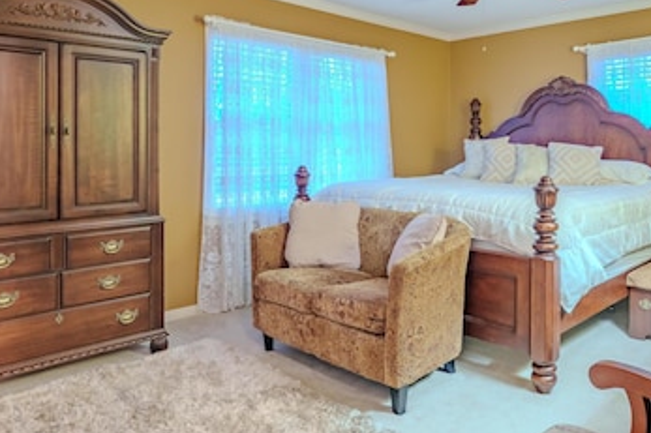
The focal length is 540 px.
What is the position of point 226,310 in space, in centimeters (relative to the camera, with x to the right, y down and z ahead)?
(-72, 68, 431)

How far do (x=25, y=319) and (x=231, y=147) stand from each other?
5.78 ft

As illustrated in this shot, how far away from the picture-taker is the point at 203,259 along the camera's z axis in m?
4.20

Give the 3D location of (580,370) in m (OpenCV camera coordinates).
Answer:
(1.42, 0.84, 2.96)

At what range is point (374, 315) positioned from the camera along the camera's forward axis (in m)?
2.65

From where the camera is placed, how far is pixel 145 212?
341cm

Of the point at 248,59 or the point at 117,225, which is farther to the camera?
the point at 248,59

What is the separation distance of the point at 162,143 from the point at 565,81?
3524 mm

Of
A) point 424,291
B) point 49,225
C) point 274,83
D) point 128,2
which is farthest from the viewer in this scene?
point 274,83

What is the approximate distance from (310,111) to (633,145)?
9.15ft

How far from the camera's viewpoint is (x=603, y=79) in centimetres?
448

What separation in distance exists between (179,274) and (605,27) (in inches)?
165

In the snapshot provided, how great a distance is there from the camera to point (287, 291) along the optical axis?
3.11m

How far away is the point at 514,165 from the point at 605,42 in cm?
143

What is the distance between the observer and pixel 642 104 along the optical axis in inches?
168

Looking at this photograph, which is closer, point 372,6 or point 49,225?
point 49,225

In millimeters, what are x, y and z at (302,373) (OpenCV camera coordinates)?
(-101, 833, 3097)

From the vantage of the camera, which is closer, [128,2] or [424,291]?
[424,291]

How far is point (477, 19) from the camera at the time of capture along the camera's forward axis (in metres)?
5.01

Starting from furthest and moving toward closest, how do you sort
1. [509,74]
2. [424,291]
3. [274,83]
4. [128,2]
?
[509,74] → [274,83] → [128,2] → [424,291]

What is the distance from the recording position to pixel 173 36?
3.90m

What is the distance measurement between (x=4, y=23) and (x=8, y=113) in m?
0.46

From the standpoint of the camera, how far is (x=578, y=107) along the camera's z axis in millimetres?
4605
